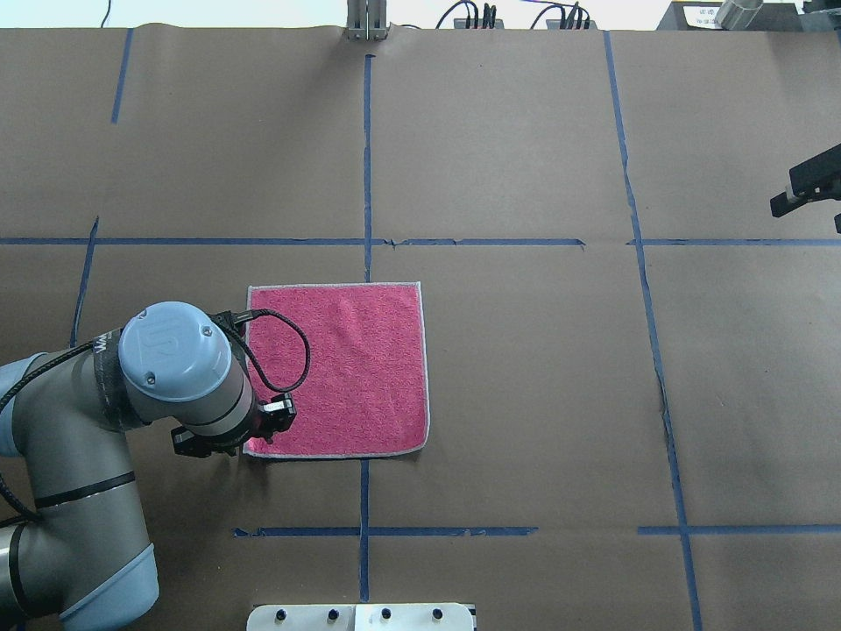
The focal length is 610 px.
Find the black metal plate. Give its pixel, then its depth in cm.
(701, 15), 109.8 cm
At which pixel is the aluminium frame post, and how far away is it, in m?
(366, 19), 0.991 m
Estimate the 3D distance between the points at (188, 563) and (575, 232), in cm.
68.9
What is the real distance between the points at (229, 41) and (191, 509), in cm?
74.9
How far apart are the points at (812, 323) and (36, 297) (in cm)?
108.7
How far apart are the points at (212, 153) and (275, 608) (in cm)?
64.9
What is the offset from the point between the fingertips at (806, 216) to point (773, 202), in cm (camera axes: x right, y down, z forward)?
-5.0, -1.2, -2.4
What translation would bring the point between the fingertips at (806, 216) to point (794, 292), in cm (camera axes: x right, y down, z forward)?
12.9, 7.4, 21.0
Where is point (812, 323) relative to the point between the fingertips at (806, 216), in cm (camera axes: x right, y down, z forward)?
14.2, 11.8, 19.3
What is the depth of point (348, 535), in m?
0.756
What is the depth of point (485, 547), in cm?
75.2
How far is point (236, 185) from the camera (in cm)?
93.4
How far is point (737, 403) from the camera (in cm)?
82.0
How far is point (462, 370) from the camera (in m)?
0.829
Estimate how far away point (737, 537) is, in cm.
76.0
